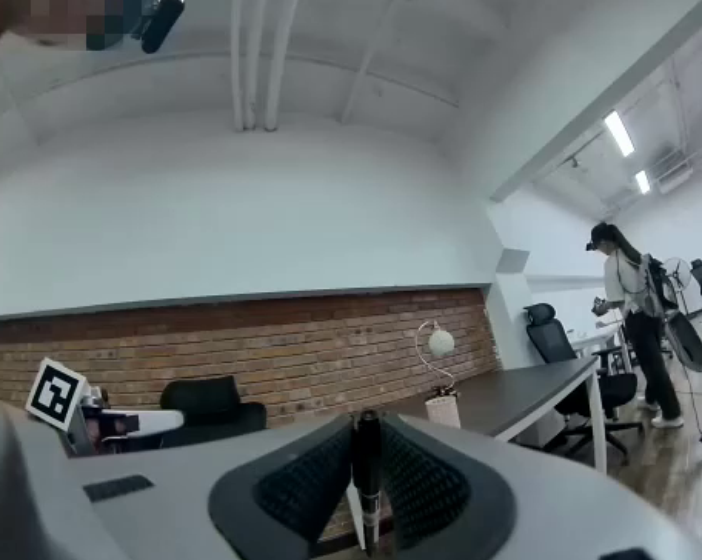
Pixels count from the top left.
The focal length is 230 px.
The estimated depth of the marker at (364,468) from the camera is 0.3 ft.
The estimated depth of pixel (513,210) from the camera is 7.7 ft.
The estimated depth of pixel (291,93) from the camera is 5.7 ft.
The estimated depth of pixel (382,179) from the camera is 6.0 ft.
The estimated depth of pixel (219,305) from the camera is 4.0 ft.
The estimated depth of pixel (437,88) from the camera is 6.2 ft.
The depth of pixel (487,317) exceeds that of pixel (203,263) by 1.8 ft.
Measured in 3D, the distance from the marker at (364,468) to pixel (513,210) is 10.2 ft.
